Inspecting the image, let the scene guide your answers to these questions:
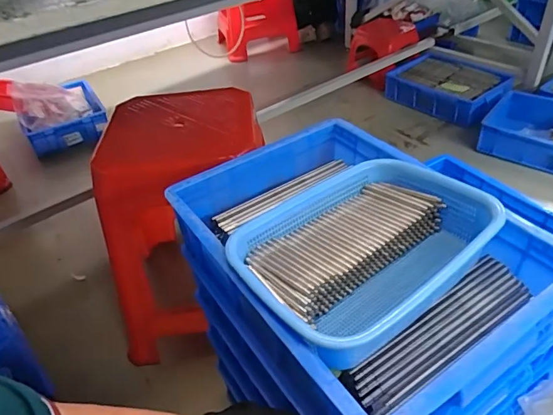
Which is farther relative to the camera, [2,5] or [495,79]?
[495,79]

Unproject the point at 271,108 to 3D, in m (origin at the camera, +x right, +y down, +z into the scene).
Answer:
(-0.016, -0.347, 1.533)

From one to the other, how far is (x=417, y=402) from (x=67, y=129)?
1.551 meters

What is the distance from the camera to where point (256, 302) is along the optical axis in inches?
16.97

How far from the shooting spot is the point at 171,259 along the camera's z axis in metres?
1.195

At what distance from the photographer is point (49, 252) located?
1.325 m

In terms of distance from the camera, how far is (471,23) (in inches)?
83.58

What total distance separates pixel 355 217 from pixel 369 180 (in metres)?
0.068

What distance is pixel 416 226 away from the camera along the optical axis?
548 mm

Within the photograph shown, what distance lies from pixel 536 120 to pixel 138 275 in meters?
1.443

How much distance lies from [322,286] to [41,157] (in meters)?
1.417

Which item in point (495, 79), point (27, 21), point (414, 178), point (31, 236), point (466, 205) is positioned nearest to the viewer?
point (27, 21)

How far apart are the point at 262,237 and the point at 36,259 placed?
1.080m

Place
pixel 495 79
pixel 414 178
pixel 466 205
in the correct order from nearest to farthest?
pixel 466 205
pixel 414 178
pixel 495 79

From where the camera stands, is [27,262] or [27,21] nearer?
[27,21]

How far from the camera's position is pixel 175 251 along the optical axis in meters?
1.194

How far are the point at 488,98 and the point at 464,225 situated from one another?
1.227 m

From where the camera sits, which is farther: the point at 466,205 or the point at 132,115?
the point at 132,115

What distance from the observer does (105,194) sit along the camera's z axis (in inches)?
29.90

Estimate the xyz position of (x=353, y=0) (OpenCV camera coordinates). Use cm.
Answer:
(37.0, -98.6, 209.5)

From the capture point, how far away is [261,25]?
2190 millimetres

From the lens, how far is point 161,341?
890 millimetres

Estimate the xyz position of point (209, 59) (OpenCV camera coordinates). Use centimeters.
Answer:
(-32.6, -71.5, 212.7)
